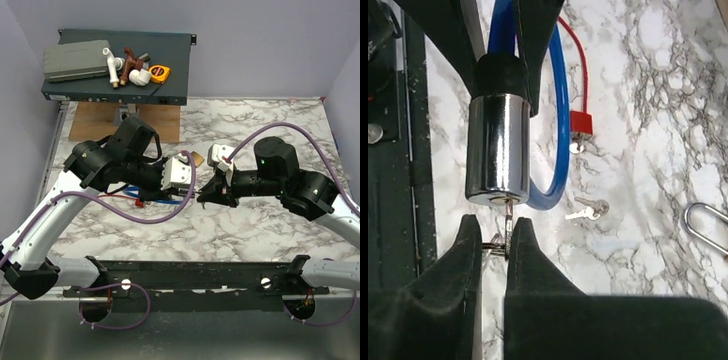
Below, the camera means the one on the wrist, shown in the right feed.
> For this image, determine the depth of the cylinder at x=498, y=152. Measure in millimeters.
135 millimeters
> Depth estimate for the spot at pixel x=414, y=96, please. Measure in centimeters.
51.2 centimeters
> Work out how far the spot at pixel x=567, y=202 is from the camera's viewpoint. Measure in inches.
18.8 inches
